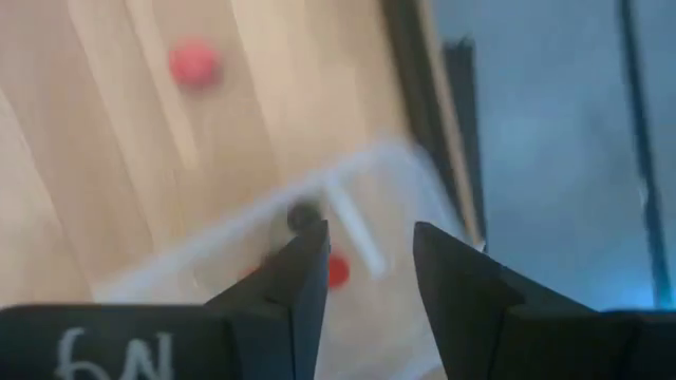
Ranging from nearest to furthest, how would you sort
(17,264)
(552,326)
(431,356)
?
(552,326) → (17,264) → (431,356)

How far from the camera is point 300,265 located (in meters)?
0.077

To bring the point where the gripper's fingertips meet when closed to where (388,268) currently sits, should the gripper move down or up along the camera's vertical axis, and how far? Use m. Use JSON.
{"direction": "down", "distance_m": 0.042}

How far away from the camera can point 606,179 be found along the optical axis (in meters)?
0.832

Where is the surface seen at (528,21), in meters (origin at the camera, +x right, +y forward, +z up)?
(0.414, 0.735, 0.362)

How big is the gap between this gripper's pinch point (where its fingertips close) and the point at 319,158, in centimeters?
14.2

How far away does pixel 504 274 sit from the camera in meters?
0.072

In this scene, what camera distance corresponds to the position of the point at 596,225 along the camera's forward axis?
2.732ft

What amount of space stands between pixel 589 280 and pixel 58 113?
3.458 feet

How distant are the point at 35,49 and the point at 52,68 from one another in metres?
0.013

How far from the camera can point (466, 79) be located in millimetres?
251

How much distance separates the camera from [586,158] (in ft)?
2.672

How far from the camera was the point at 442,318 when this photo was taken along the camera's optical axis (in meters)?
0.085

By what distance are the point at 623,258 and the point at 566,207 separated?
0.741 ft

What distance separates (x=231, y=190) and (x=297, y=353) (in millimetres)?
181

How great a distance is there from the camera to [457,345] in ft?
0.252

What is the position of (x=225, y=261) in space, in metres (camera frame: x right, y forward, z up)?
(-0.078, 0.237, -0.050)

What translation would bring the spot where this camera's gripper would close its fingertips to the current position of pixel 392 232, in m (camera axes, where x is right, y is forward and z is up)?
(0.031, 0.149, -0.014)

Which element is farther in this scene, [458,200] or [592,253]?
[592,253]

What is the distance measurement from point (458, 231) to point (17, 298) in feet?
0.976

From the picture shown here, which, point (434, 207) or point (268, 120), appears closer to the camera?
point (268, 120)

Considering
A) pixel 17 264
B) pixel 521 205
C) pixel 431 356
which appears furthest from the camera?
pixel 521 205

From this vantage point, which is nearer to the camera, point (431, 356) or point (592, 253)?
point (431, 356)

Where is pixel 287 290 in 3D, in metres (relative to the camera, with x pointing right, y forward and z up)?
(-0.010, 0.066, -0.020)

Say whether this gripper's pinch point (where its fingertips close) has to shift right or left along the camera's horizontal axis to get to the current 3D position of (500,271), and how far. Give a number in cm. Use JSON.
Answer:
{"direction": "right", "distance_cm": 2.4}

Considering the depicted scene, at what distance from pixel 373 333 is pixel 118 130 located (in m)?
0.228

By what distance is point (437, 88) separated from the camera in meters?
0.238
